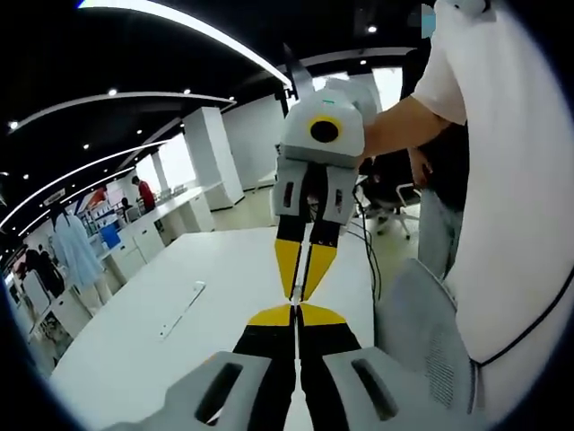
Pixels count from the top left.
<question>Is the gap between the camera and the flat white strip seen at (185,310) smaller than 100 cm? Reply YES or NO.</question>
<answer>YES</answer>
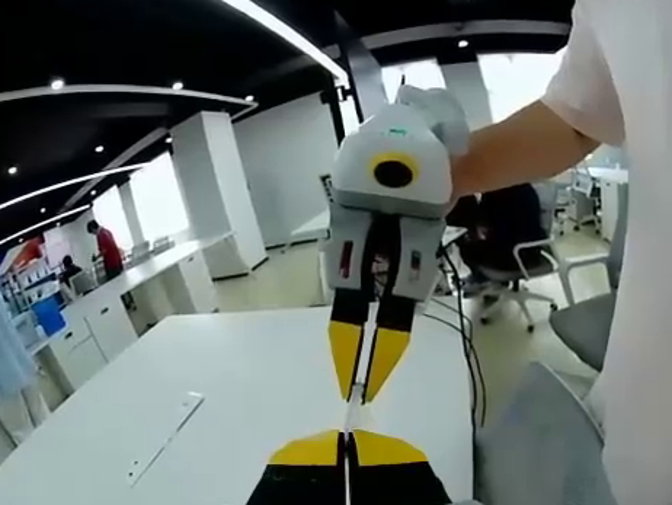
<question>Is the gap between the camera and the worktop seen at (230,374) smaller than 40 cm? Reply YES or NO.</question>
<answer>NO</answer>
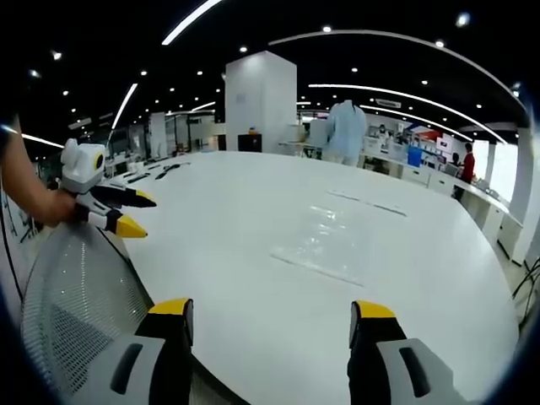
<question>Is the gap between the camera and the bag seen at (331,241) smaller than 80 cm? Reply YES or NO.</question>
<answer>YES</answer>
